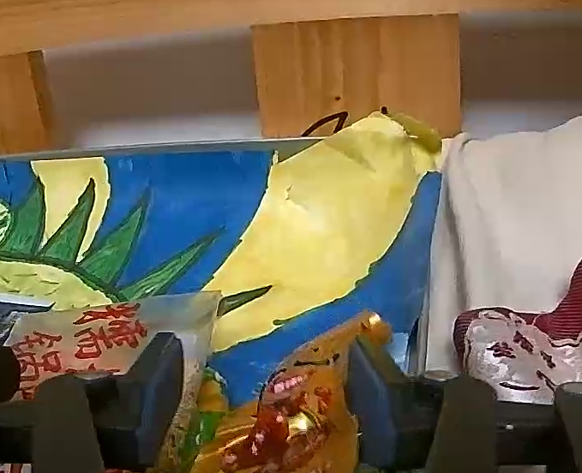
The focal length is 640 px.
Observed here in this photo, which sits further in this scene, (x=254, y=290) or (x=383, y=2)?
(x=383, y=2)

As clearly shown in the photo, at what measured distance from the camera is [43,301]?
1.015 ft

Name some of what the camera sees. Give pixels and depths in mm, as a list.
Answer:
- yellow snack packet (285, 428): 184 mm

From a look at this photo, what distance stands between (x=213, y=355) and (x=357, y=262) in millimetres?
74

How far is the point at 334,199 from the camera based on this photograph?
307 mm

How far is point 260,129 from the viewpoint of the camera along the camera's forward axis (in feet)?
1.241

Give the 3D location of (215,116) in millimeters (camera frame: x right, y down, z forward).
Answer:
(-47, -75, 393)

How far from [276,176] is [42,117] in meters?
0.174

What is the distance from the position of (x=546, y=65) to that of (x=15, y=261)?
333 millimetres

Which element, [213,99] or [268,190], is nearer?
[268,190]

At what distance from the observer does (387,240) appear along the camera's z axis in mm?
273

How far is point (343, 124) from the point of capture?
1.218 feet

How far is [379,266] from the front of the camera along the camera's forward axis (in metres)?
0.267

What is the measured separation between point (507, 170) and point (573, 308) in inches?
3.39

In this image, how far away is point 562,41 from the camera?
1.139 feet

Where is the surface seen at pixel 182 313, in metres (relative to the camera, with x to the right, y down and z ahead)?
(-0.038, 0.027, 0.225)

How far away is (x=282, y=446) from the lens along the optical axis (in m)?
0.180

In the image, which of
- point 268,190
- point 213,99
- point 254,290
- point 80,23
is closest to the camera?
point 254,290
